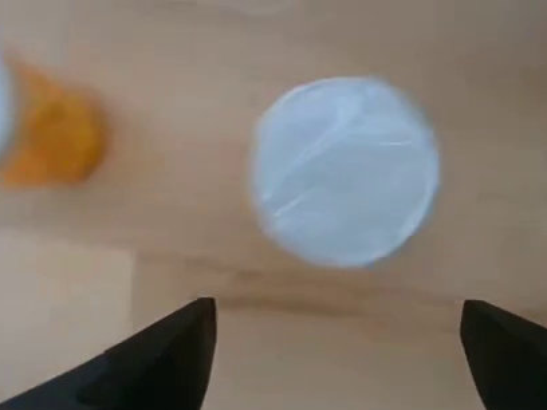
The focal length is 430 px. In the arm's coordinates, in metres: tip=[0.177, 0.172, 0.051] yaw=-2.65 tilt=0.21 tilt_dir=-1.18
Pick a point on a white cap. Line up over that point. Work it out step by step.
White cap: at (343, 170)
Going straight down, the gripper lands at: (326, 266)
Offset right in the image ≈ -0.001 m
Offset up in the image ≈ 0.036 m
Image right, in the arm's axes = (cos(yaw), sin(yaw)) = (cos(-2.65), sin(-2.65)) = (-0.882, -0.472)
Image up, in the arm's axes = (-sin(yaw), cos(yaw)) = (0.472, -0.882)
Move = offset right * image right + offset up * image up = -0.001 * (-0.882, -0.472) + 0.036 * (0.472, -0.882) = (0.018, -0.031) m
New position = tip + move = (0.177, 0.172) + (0.018, -0.031) = (0.195, 0.141) m
Length of the move = sqrt(0.018^2 + (-0.031)^2) = 0.036 m
Lined up to begin with (within 0.02 m)? 0.036 >= 0.02, so no
